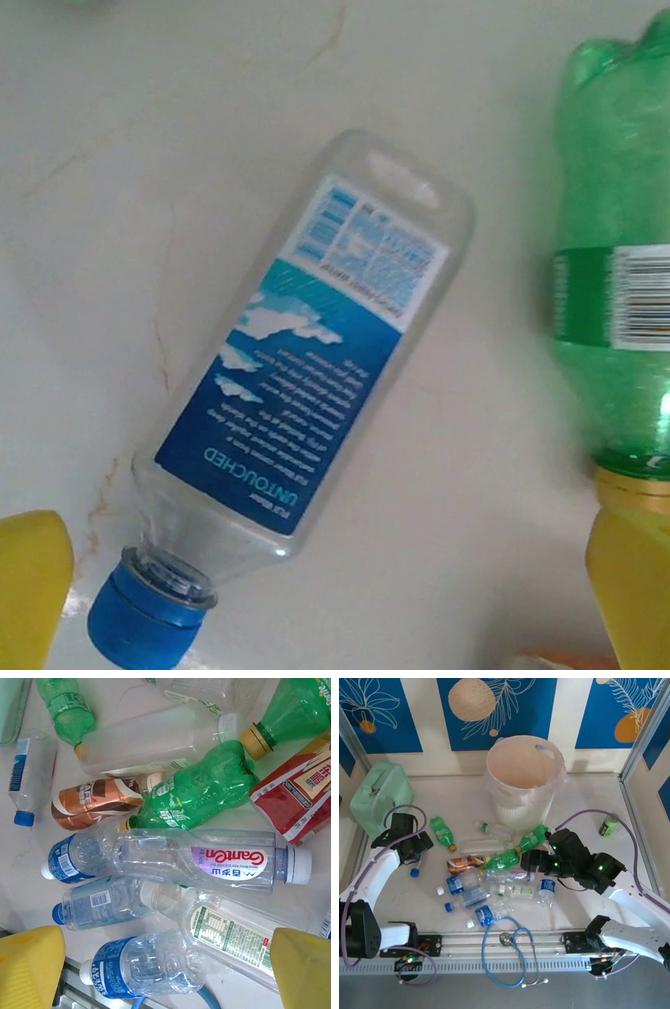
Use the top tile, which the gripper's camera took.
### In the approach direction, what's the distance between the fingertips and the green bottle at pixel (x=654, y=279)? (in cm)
Roughly 8.0 centimetres.

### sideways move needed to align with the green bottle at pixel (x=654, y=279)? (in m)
Best guess: 0.094 metres to the right.

